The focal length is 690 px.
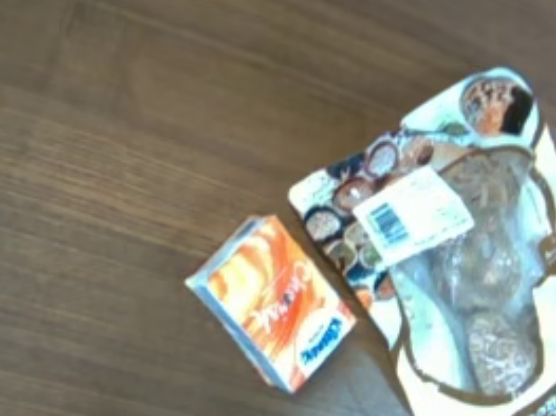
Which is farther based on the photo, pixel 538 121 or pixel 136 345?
pixel 538 121

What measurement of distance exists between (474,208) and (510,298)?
0.060 m

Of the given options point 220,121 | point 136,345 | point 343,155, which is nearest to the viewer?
point 136,345

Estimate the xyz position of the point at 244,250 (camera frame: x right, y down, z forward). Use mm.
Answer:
(-17, 20, 331)

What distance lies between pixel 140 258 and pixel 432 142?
0.167 meters

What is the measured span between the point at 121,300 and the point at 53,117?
0.315ft

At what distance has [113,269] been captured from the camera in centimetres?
32.9

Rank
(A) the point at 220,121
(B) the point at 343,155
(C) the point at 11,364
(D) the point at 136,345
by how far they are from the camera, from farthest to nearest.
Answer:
(B) the point at 343,155 → (A) the point at 220,121 → (D) the point at 136,345 → (C) the point at 11,364

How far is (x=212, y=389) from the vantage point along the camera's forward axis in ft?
1.142

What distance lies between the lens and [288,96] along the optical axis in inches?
14.85

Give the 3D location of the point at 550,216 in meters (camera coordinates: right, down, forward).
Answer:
(0.150, 0.006, 0.429)

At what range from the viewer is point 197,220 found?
35.0 cm

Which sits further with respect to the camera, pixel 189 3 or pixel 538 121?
pixel 538 121

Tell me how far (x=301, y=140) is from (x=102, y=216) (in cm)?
11.6

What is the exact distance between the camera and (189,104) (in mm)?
352

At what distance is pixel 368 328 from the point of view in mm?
390

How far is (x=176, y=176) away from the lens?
34.7 centimetres

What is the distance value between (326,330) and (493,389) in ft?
0.412

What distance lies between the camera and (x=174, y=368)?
34.0cm

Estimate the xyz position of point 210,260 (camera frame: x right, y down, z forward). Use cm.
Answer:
(-3.5, 2.7, 34.5)

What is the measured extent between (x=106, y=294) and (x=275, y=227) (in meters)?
0.089

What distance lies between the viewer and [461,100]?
1.325ft

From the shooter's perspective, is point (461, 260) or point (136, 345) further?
point (461, 260)
